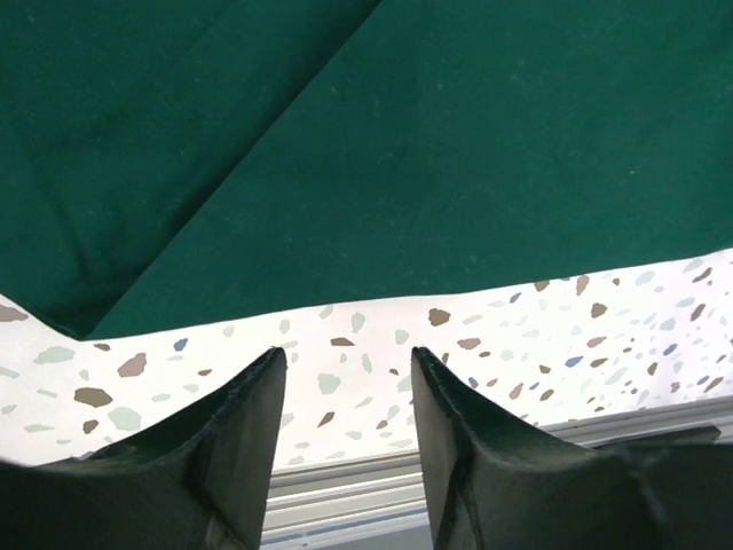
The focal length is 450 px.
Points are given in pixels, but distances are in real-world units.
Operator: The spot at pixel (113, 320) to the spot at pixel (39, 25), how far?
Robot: 13.4 cm
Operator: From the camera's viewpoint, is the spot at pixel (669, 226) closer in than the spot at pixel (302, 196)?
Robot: Nope
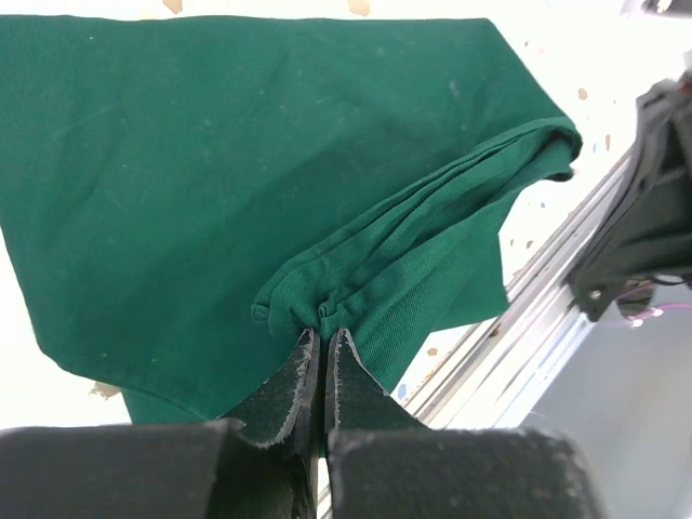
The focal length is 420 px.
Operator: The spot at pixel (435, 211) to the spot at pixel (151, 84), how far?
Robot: 14.6 cm
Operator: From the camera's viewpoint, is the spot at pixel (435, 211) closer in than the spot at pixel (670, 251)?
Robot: Yep
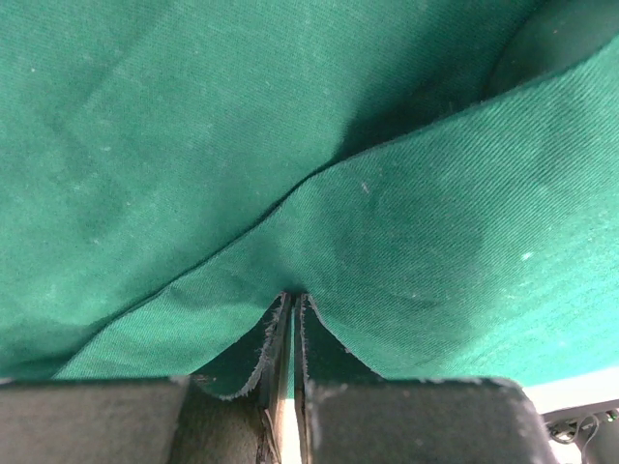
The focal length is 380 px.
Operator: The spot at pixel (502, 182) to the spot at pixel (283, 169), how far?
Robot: 6.0 cm
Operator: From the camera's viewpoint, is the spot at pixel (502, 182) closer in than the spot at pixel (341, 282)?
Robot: Yep
